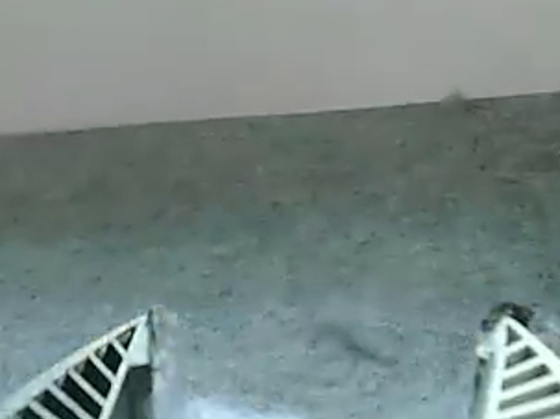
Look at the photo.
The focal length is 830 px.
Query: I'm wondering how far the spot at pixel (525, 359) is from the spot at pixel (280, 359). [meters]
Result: around 0.246 meters
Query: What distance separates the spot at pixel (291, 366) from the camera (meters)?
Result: around 0.351 meters
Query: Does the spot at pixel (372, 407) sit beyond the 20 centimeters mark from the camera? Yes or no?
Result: yes
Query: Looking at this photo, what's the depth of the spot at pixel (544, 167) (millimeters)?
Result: around 424 millimeters
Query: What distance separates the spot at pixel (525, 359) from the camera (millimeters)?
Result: around 115 millimeters
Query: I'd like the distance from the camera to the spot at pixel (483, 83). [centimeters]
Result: around 47.8 centimeters
